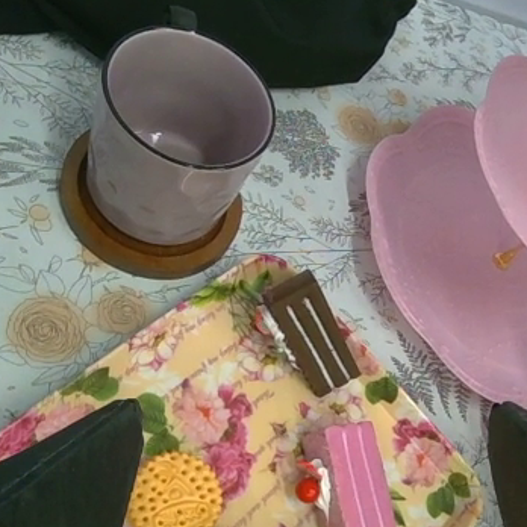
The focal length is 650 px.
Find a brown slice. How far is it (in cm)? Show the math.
Pixel: (312, 330)
Opposite edges: (283, 280), (338, 386)
Size in pixels = √((338 - 283)² + (386 - 280)²) = 119 px
Physical size ≈ 7.2 cm
Distance from the camera = focal length × physical size / size in pixels = 650 × 7.2 / 119 = 39.3 cm
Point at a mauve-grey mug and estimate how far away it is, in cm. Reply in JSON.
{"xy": [180, 121], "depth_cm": 38.7}
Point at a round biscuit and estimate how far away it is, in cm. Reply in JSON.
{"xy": [174, 498], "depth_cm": 32.3}
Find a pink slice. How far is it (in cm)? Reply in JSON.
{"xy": [358, 480], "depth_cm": 35.4}
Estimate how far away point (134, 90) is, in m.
0.35
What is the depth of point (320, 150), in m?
0.48
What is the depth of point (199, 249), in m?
0.39
